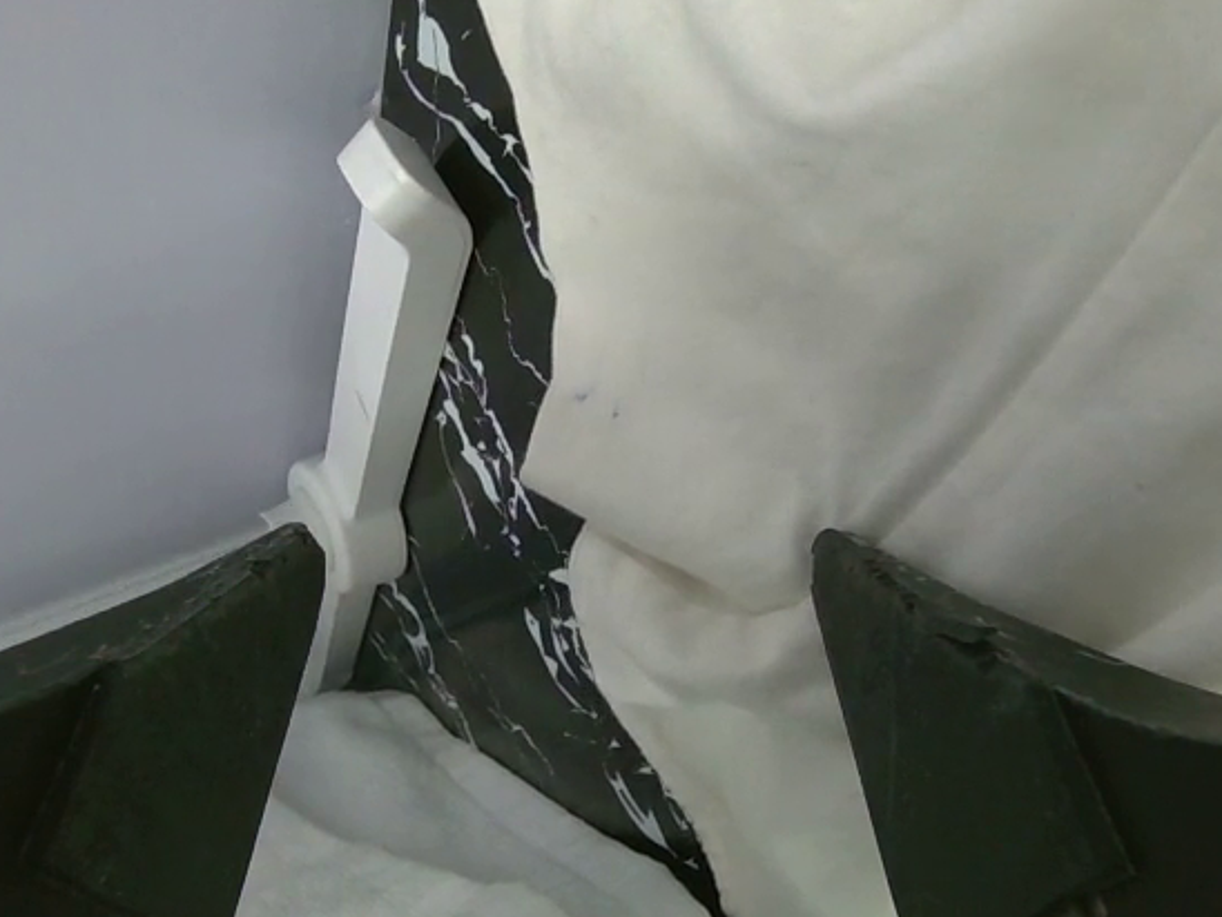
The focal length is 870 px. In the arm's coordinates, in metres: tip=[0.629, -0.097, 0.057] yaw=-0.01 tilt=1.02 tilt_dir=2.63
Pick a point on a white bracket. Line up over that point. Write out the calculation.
White bracket: pixel (413, 233)
Going straight down, the gripper lands at: (702, 504)
Error right in the picture ≈ -0.097 m
Error up in the picture ≈ 0.035 m
Picture right, in the arm's axes = (cos(yaw), sin(yaw)) = (cos(-0.01), sin(-0.01)) = (1.000, -0.010)
Picture up, in the arm's axes = (-sin(yaw), cos(yaw)) = (0.010, 1.000)
Move = error right * picture right + error up * picture up = -0.097 * (1.000, -0.010) + 0.035 * (0.010, 1.000) = (-0.097, 0.036) m
Goal = tip + move = (0.629, -0.097) + (-0.097, 0.036) = (0.532, -0.061) m
Distance to move = sqrt((-0.097)^2 + 0.036^2) = 0.103 m
Lined up before the move (within 0.02 m)? 0.103 >= 0.02, so no
